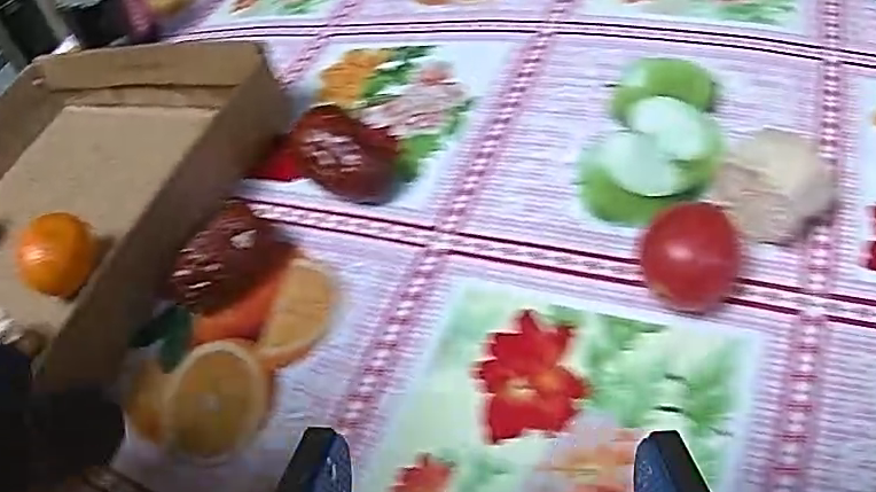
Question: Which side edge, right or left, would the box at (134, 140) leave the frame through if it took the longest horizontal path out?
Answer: right

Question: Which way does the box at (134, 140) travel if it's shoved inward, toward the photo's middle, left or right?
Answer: right

